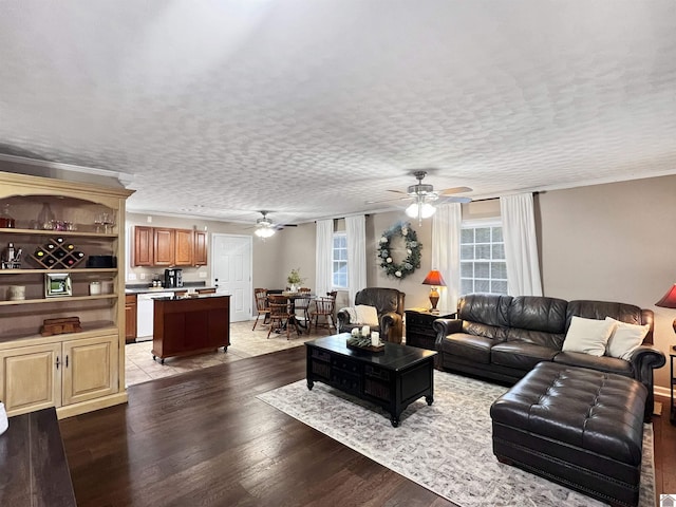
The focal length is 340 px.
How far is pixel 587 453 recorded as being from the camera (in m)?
2.25

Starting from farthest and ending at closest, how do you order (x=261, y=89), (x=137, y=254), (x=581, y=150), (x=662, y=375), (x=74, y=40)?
(x=137, y=254), (x=662, y=375), (x=581, y=150), (x=261, y=89), (x=74, y=40)

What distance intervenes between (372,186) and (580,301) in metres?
3.02

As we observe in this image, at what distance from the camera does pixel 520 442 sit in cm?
252

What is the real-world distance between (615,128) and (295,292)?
608 centimetres

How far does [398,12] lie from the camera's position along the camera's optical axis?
4.70 feet

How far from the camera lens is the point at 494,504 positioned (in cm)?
219

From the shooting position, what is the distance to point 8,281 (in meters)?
3.42

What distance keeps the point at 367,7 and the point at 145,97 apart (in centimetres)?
156

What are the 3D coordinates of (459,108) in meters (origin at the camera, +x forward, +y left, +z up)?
(2.39, -0.85, 1.01)

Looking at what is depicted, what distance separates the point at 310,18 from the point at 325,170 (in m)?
2.51

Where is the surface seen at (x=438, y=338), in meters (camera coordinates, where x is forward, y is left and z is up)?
(4.80, -1.41, -1.19)

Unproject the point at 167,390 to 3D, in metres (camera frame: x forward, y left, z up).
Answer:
(4.11, 2.04, -1.64)

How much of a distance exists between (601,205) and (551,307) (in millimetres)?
1454

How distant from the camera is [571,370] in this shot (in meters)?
3.19

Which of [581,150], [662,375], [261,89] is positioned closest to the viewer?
[261,89]

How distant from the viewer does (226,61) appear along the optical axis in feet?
5.83

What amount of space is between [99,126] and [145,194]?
297 centimetres

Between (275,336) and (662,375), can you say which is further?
(275,336)

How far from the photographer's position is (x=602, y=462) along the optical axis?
2.20m

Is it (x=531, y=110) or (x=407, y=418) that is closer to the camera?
(x=531, y=110)

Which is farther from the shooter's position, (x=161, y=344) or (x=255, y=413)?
(x=161, y=344)

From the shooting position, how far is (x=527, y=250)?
16.1ft
